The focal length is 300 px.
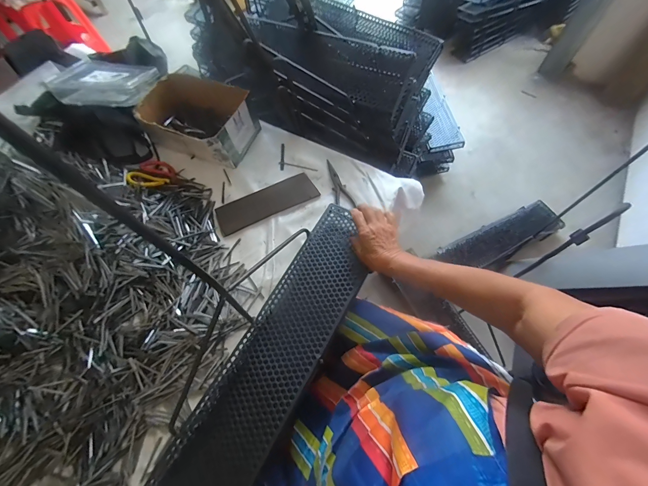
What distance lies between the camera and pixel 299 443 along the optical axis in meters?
0.566

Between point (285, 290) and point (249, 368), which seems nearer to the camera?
point (249, 368)

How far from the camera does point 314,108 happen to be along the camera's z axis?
2.553 feet

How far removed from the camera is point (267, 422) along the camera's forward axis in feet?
1.574

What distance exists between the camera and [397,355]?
515mm

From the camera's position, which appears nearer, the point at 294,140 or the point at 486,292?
the point at 486,292

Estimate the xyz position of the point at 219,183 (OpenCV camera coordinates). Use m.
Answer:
(-0.282, -0.160, 0.795)

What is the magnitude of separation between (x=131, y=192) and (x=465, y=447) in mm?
819

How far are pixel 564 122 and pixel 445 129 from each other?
81.5 centimetres

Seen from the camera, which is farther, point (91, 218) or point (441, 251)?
point (441, 251)

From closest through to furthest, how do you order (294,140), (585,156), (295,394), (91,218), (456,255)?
(295,394)
(91,218)
(294,140)
(456,255)
(585,156)

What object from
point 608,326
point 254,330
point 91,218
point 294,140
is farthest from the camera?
point 294,140

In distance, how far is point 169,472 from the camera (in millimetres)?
453

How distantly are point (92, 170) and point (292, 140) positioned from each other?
20.32 inches

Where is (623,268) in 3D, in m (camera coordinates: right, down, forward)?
(0.908, 0.079, 0.897)

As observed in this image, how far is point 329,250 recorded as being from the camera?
61.9 cm

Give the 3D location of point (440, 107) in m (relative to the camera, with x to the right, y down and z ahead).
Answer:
(0.529, -0.615, 1.342)

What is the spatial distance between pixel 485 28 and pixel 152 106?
2.001 meters

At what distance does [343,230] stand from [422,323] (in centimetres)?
25.2

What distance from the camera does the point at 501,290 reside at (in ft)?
1.265

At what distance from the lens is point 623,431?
17.6cm

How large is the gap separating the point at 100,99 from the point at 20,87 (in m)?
0.477

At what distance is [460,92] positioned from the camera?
67.15 inches
